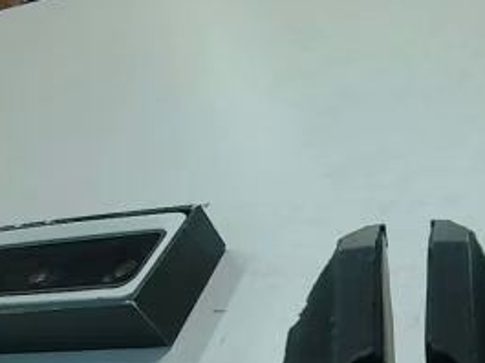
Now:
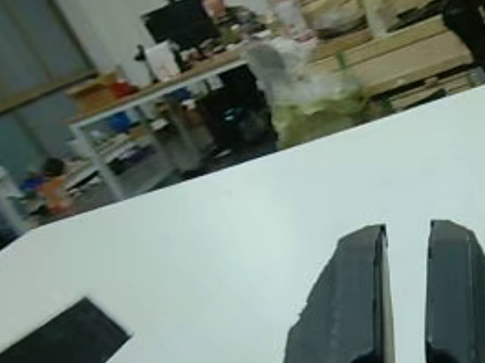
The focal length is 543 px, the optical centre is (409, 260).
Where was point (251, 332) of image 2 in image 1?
[165, 133]
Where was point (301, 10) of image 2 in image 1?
out of view
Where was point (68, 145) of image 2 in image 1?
out of view
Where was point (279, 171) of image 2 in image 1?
out of view
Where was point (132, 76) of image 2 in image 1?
out of view
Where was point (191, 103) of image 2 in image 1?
out of view
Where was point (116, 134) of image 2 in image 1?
out of view
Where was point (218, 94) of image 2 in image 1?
out of view
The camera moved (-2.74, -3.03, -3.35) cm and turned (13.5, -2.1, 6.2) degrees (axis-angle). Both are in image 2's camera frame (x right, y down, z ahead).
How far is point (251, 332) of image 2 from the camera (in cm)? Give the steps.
Match in image 1: (165, 133)
Lens distortion: small
With the camera's turn undone = (165, 133) rotated by (-13.5, 2.1, -6.2) degrees = (188, 289)
Disparity in x = 188 - 251 = -63 px
Pixels from centre = 188 - 409 = -221 px
Depth = (focal length * move right - pixels from centre * move ahead) / disparity = (543 * (-2.74) - (-221) * (-3.35)) / (-63) = (-1487.82 - 740.35) / (-63) = -2228.17 / (-63) = 35.4 cm
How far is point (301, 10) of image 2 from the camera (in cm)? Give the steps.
Match in image 1: out of view, so can't triangulate
Estimated depth ≈ 255.4 cm
